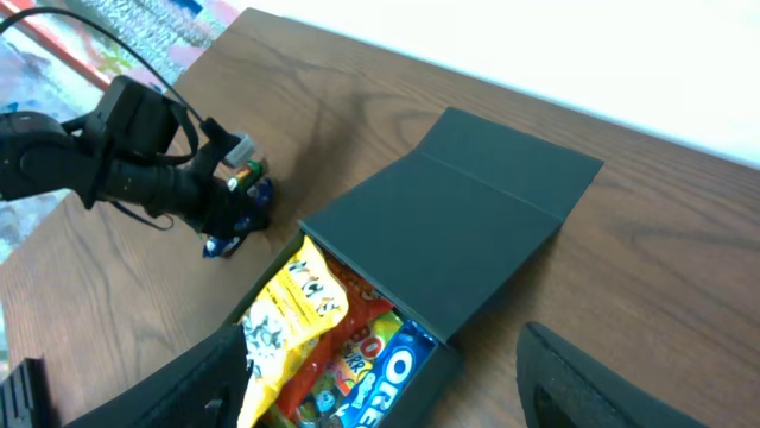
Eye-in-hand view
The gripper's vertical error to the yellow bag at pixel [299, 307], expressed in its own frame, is 15.8 cm down.
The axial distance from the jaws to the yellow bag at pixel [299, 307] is 21.7 cm.
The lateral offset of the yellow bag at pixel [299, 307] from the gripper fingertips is 7.3 cm left.
